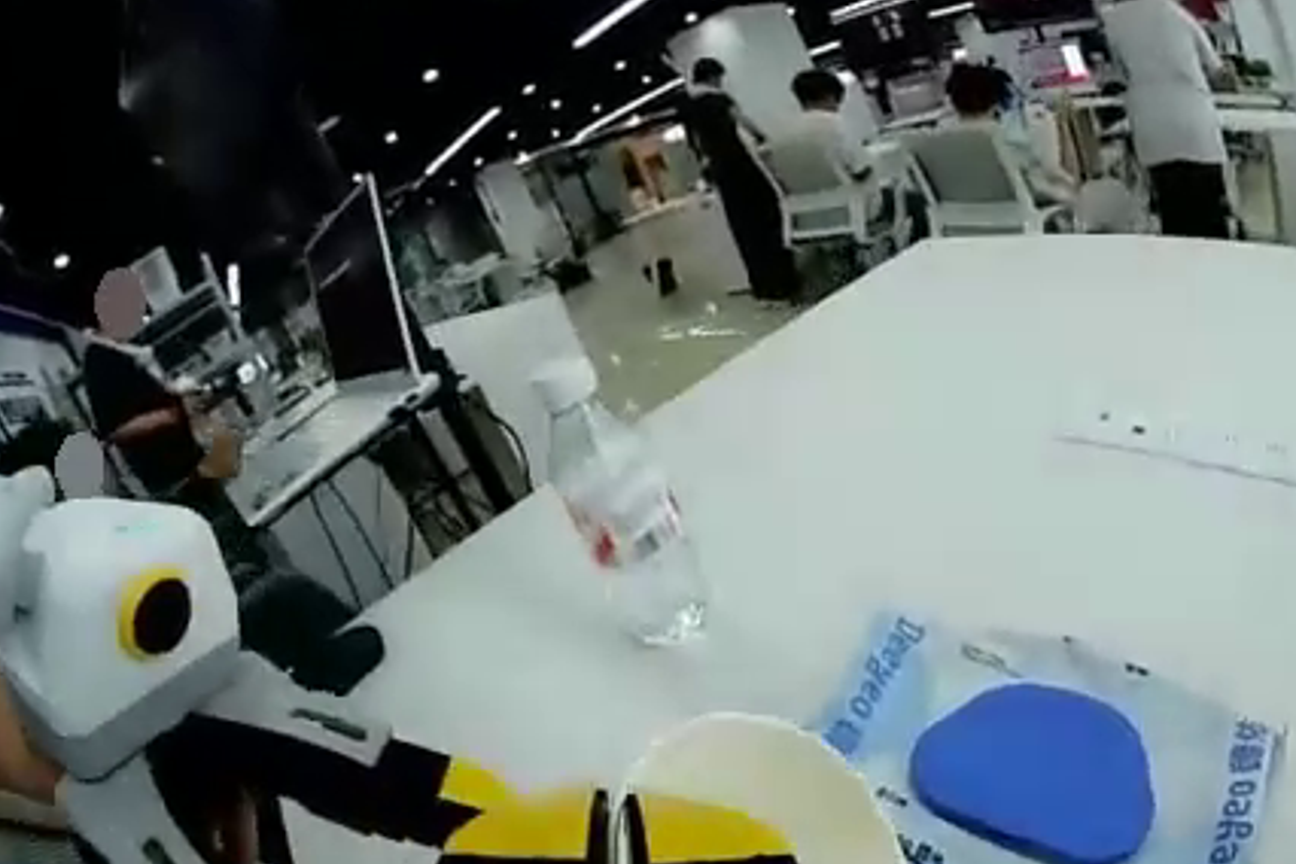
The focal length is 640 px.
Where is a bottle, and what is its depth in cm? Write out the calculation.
Location: (606, 473)
Endpoints: (577, 523), (663, 478)
Span in pixels = √((663 - 577)² + (523 - 478)²) = 97 px
True span ≈ 5.3 cm
Distance = focal length · true span / span in pixels = 640 · 5.3 / 97 = 35.0 cm
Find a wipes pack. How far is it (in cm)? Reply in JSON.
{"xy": [1060, 786], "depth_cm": 19.1}
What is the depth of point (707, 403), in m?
0.703
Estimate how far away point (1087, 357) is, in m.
0.453
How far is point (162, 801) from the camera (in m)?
0.131
